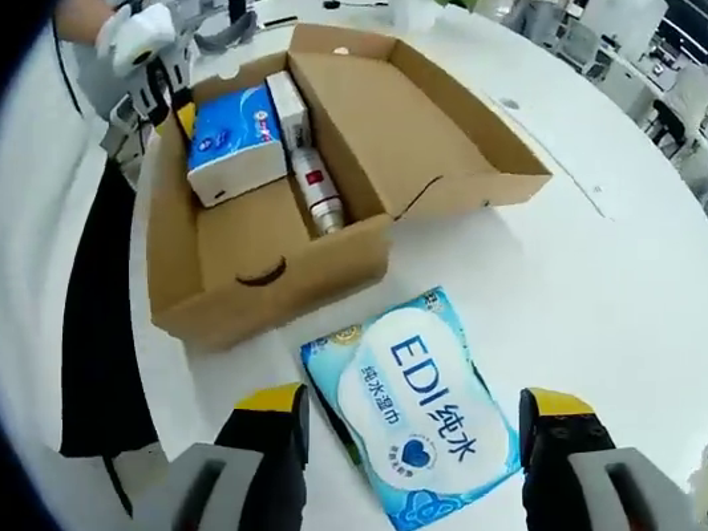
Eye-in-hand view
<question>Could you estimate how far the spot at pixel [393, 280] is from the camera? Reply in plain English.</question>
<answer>About 23.0 cm from the camera.</answer>
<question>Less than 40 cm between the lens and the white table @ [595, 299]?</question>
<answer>yes</answer>
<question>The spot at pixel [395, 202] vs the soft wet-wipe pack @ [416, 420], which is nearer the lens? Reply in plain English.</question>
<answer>The closer one is the soft wet-wipe pack @ [416, 420].</answer>
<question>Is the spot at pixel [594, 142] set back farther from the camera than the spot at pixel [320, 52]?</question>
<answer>yes</answer>
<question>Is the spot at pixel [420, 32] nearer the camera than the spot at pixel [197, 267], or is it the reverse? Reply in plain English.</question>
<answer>The spot at pixel [197, 267] is closer to the camera.</answer>
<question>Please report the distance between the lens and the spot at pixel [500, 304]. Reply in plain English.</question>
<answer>21.7 cm from the camera.</answer>
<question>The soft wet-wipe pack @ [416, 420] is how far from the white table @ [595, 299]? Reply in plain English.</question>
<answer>Around 24.2 cm.</answer>
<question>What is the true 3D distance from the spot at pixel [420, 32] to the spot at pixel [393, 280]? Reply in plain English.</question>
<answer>70.4 cm or so.</answer>
